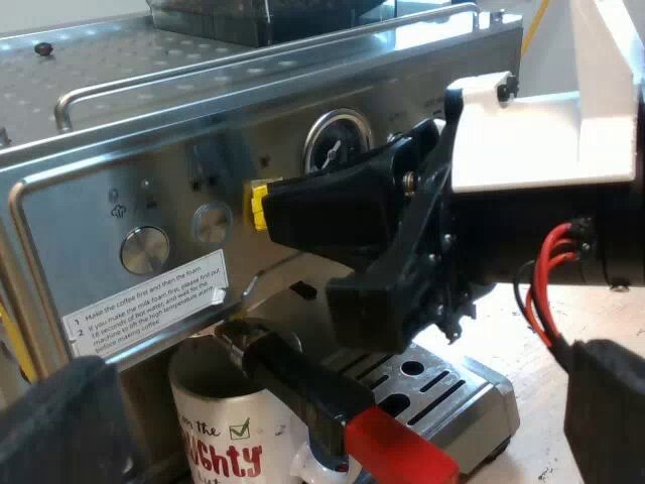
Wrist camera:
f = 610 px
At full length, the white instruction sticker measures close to 6.7cm.
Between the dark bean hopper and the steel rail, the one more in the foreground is the steel rail.
